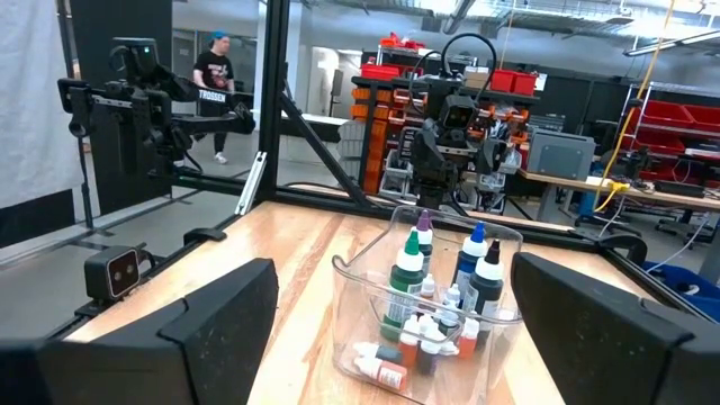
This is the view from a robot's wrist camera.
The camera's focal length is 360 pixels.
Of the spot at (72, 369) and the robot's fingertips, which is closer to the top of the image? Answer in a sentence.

The robot's fingertips are nearer the top of the image than the spot at (72, 369).

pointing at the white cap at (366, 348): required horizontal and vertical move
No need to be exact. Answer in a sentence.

Lining up the fingers on the white cap at (366, 348) means moving them 1 centimetre to the left and 17 centimetres down.

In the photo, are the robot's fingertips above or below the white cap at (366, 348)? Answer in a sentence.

The robot's fingertips appear above the white cap at (366, 348) in the photo.

